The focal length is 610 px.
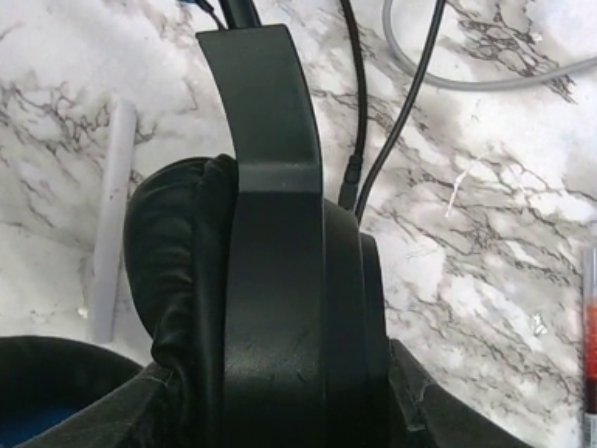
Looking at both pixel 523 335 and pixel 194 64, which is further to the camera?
pixel 194 64

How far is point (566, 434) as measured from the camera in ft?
0.966

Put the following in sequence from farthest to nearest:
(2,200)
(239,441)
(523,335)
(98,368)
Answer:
1. (2,200)
2. (523,335)
3. (98,368)
4. (239,441)

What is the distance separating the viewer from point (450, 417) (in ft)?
0.291

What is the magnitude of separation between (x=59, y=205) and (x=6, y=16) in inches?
4.08

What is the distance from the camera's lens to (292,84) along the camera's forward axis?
0.129 m

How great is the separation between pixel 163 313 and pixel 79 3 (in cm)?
26.0

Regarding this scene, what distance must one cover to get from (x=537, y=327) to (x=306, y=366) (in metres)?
0.230

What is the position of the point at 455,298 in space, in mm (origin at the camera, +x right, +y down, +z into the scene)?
(80, 38, 305)

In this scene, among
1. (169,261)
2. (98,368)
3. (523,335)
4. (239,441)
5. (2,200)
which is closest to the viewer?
(239,441)

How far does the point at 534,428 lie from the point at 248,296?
0.792 feet

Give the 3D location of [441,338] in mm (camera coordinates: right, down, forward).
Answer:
(73, 59, 304)

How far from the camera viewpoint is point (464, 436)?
3.20 inches

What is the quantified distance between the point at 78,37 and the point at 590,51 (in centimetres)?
26.6

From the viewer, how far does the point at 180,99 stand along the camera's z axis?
1.062ft

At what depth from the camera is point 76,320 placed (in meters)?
0.316

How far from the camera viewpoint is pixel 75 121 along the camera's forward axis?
1.069ft

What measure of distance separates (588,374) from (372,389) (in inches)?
8.80

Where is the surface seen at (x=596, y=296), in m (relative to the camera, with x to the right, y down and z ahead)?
(0.150, 0.037, 0.295)

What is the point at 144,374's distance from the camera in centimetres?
11.5

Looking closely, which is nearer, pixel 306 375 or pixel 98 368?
pixel 306 375

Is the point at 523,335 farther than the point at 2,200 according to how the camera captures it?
No

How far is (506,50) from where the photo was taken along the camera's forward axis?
316 millimetres
